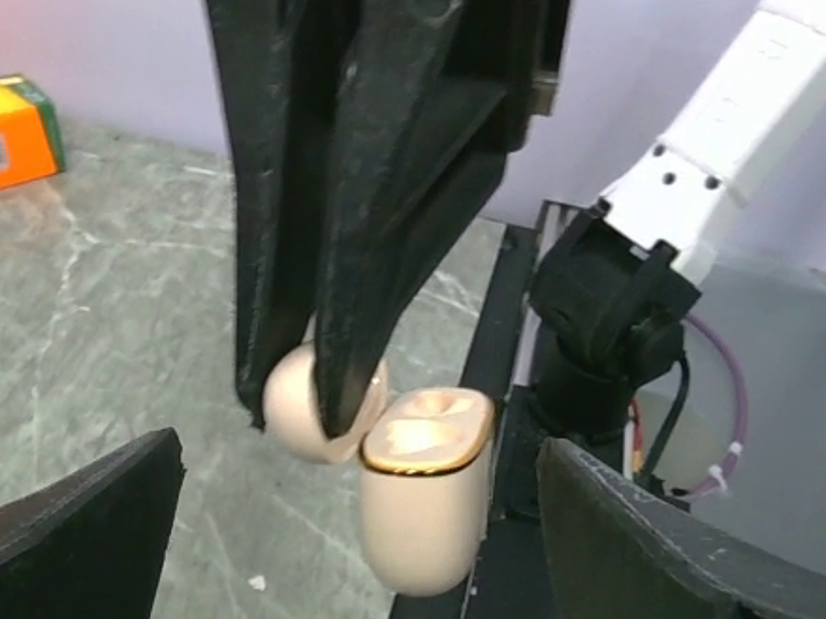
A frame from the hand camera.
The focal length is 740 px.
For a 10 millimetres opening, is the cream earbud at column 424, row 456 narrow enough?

No.

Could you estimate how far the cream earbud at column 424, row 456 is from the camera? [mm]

The cream earbud at column 424, row 456 sits about 129 millimetres away.

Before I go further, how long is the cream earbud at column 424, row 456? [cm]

close to 3.9 centimetres

